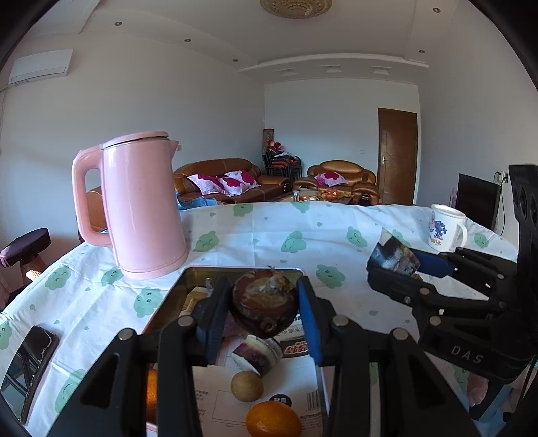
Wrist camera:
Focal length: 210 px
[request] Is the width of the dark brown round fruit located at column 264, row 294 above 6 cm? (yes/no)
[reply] No
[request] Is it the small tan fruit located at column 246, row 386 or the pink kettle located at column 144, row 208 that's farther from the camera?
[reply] It's the pink kettle.
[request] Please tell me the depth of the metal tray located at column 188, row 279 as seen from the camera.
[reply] Roughly 24.5 cm from the viewpoint.
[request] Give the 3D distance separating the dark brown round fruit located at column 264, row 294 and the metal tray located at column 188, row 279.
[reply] Estimated: 17.7 cm.
